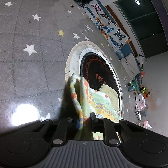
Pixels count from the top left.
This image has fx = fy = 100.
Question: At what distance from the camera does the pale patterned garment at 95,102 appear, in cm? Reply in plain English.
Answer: That's 19.6 cm.

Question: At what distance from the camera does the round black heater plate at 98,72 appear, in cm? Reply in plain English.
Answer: That's 30.3 cm.

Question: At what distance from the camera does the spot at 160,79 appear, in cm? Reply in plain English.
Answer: That's 194.2 cm.

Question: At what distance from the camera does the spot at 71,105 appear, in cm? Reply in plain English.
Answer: That's 17.0 cm.

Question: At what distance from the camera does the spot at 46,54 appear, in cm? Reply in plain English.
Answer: That's 16.2 cm.

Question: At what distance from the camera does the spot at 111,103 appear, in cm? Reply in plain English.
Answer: That's 28.0 cm.

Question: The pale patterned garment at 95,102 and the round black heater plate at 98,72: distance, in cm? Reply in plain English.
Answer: Around 13.2 cm, point to point.

